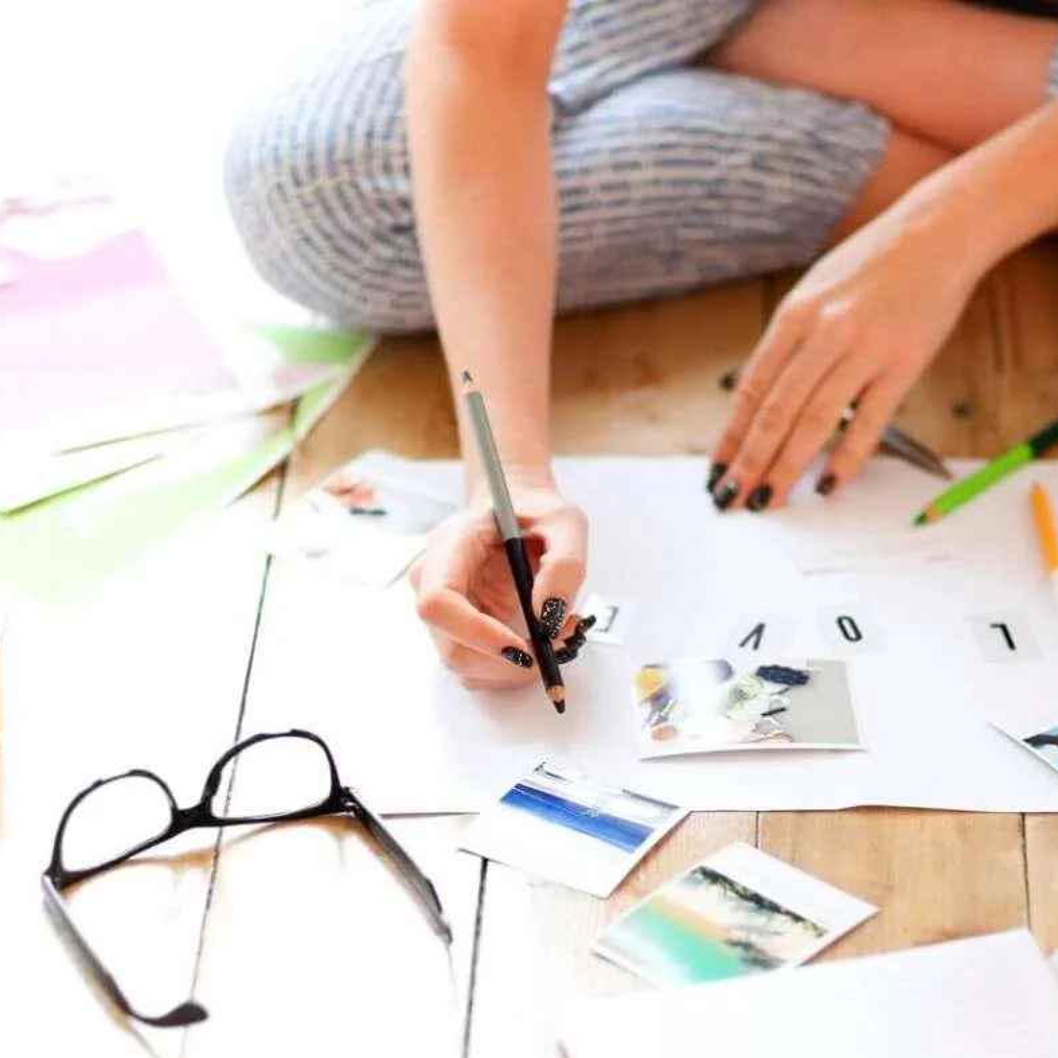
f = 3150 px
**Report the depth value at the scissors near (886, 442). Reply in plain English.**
The camera is 145 cm from the scissors near (886, 442).

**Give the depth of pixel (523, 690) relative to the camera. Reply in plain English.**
That's 130 cm.

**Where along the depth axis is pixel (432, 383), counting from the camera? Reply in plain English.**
Its depth is about 153 cm.

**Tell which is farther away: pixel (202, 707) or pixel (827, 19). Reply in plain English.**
pixel (827, 19)

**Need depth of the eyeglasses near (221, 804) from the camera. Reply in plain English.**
It's about 126 cm away.

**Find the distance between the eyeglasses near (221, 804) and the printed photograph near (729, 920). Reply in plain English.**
About 22 cm.

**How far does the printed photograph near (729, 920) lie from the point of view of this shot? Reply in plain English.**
The printed photograph near (729, 920) sits about 118 cm away.

